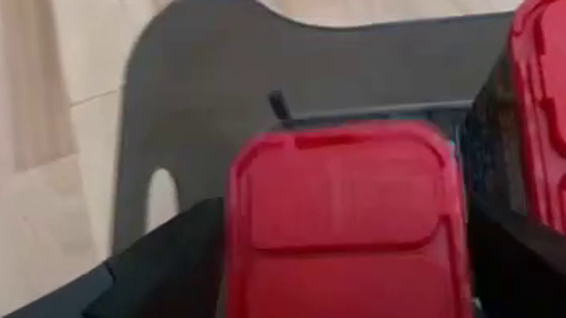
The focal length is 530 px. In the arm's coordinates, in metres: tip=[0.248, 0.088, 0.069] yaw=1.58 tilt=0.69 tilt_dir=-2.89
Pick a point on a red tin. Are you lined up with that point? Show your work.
Red tin: pixel (342, 238)
Spot straight below the gripper: (347, 218)
Gap right in the image ≈ 0.000 m
Gap up in the image ≈ -0.005 m
Image right, in the arm's axes = (cos(yaw), sin(yaw)) = (cos(1.58), sin(1.58)) = (-0.009, 1.000)
Image up, in the arm's axes = (-sin(yaw), cos(yaw)) = (-1.000, -0.009)
Move = gap right × image right + gap up × image up = 0.000 × (-0.009, 1.000) + (-0.005) × (-1.000, -0.009) = (0.005, 0.000) m
New position = tip + move = (0.248, 0.088) + (0.005, 0.000) = (0.253, 0.088) m
Length of the move = √(0.005² + 0.000²) = 0.005 m
Lined up (within 0.02 m)? 0.005 < 0.02, so yes
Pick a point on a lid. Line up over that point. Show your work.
Lid: pixel (342, 184)
Spot straight below the gripper: (347, 218)
Gap right in the image ≈ 0.000 m
Gap up in the image ≈ 0.005 m
Image right, in the arm's axes = (cos(yaw), sin(yaw)) = (cos(1.58), sin(1.58)) = (-0.009, 1.000)
Image up, in the arm's axes = (-sin(yaw), cos(yaw)) = (-1.000, -0.009)
Move = gap right × image right + gap up × image up = 0.000 × (-0.009, 1.000) + 0.005 × (-1.000, -0.009) = (-0.005, 0.000) m
New position = tip + move = (0.248, 0.088) + (-0.005, 0.000) = (0.243, 0.088) m
Length of the move = √((-0.005)² + 0.000²) = 0.005 m
Lined up before the move (within 0.02 m)? 0.005 < 0.02, so yes
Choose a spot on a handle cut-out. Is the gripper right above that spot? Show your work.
Handle cut-out: pixel (157, 184)
Spot straight below the gripper: (347, 218)
Gap right in the image ≈ -0.081 m
Gap up in the image ≈ 0.025 m
Image right, in the arm's axes = (cos(yaw), sin(yaw)) = (cos(1.58), sin(1.58)) = (-0.009, 1.000)
Image up, in the arm's axes = (-sin(yaw), cos(yaw)) = (-1.000, -0.009)
Move = gap right × image right + gap up × image up = -0.081 × (-0.009, 1.000) + 0.025 × (-1.000, -0.009) = (-0.024, -0.081) m
New position = tip + move = (0.248, 0.088) + (-0.024, -0.081) = (0.224, 0.007) m
Length of the move = √((-0.024)² + (-0.081)²) = 0.084 m
Lined up (within 0.02 m)? 0.084 ≥ 0.02, so no
